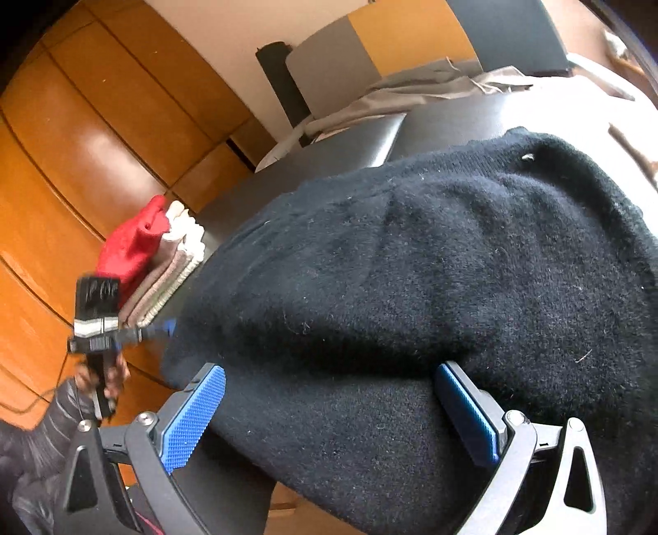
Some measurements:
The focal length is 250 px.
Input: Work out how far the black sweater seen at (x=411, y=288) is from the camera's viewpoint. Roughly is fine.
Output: The range from the camera to the black sweater seen at (x=411, y=288) is 0.12 m.
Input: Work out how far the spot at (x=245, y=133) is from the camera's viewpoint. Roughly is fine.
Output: The range from the camera to the spot at (x=245, y=133) is 1.17 m.
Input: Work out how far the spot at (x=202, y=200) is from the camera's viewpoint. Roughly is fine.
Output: The range from the camera to the spot at (x=202, y=200) is 1.07 m.
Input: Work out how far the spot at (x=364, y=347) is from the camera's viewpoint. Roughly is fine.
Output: The range from the camera to the spot at (x=364, y=347) is 0.12 m.
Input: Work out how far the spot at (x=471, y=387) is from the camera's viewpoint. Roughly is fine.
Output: The range from the camera to the spot at (x=471, y=387) is 0.08 m.
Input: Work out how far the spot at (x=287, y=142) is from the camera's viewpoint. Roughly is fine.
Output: The range from the camera to the spot at (x=287, y=142) is 0.87 m.
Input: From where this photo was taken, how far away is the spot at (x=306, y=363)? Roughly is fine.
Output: Along the camera's viewing axis, the spot at (x=306, y=363) is 0.14 m out.
